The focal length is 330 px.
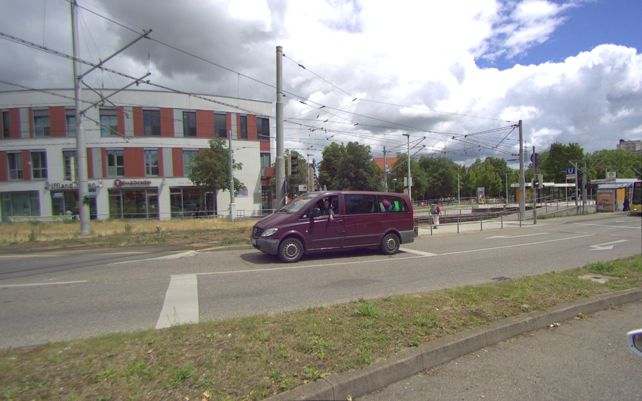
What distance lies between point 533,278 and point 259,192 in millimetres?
34723

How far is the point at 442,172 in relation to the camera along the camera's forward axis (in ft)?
167

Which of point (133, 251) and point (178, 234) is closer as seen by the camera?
point (133, 251)

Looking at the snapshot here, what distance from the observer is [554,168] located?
254ft

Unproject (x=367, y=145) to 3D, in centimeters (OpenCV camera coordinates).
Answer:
(566, -710, 4210)

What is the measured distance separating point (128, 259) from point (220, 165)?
23.0 meters

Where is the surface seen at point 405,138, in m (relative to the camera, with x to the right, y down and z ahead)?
(4.78, -3.60, 19.09)

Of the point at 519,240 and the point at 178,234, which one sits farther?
the point at 178,234

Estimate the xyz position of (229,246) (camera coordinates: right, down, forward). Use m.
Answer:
(-3.04, 1.34, 10.67)

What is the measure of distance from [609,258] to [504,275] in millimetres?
3531

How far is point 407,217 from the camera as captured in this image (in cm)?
1021

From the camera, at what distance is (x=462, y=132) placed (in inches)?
1040

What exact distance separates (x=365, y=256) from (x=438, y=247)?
3.37 meters

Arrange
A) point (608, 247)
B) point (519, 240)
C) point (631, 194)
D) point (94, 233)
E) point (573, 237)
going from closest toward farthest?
point (608, 247) → point (519, 240) → point (573, 237) → point (94, 233) → point (631, 194)

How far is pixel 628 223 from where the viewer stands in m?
19.9

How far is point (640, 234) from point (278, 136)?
16.6 m

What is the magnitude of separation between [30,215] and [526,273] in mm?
34560

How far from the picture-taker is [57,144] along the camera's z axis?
32439 mm

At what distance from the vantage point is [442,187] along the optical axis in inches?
2087

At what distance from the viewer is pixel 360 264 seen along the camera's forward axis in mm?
8240

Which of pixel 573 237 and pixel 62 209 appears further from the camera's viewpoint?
pixel 62 209

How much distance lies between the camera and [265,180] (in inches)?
1546

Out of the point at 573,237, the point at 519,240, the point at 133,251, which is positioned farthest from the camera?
the point at 573,237
